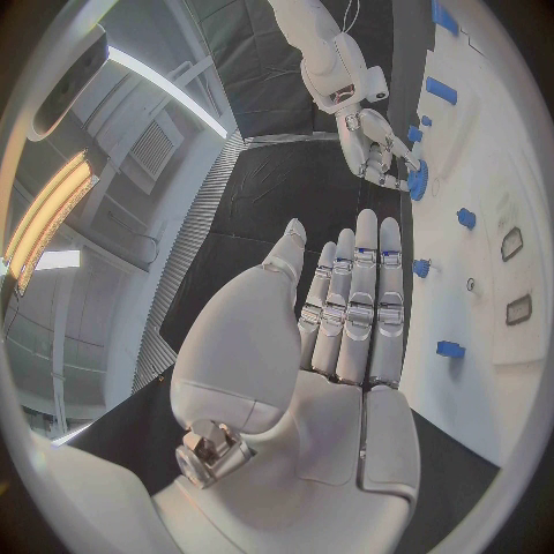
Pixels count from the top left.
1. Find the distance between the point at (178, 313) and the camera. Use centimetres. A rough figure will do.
96 cm
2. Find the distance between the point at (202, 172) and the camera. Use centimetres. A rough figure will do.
153 cm
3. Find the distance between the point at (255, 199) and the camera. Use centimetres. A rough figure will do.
101 cm
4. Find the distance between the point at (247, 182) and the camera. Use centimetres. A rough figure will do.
110 cm
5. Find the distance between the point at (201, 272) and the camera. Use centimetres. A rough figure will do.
101 cm
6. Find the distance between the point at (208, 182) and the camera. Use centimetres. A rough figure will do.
140 cm
